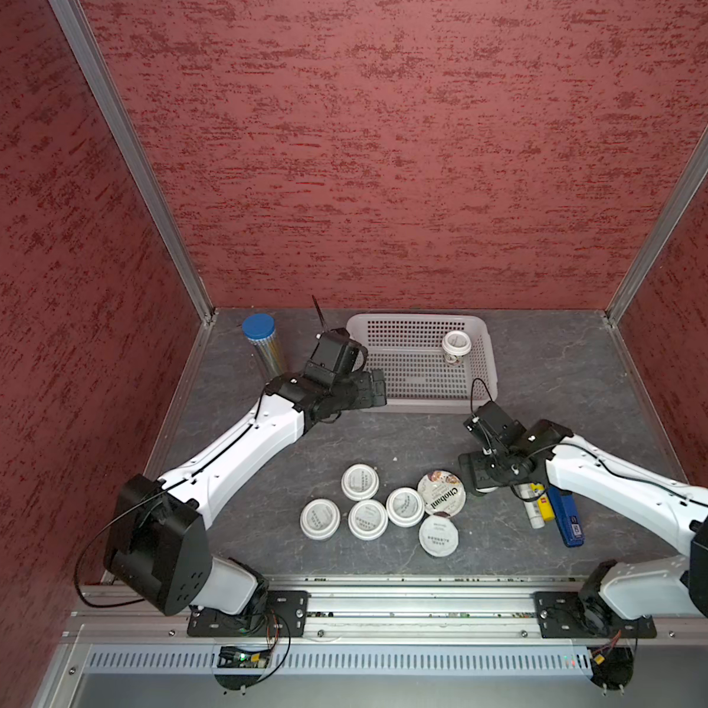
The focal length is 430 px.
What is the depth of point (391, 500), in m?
0.809
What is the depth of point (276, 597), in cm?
76.7
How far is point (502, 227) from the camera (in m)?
1.057
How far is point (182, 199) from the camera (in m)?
0.998
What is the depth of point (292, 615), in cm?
74.9
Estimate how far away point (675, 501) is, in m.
0.465
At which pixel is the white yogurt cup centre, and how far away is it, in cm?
(406, 506), 82.0 cm
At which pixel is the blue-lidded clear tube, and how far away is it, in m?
(260, 328), 0.911 m
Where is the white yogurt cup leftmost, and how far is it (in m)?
(320, 519), 0.801 m
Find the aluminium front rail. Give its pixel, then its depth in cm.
(341, 613), 76.9 cm
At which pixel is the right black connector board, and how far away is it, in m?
(616, 665), 0.696 m
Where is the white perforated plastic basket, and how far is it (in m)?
(409, 349), 1.130 m
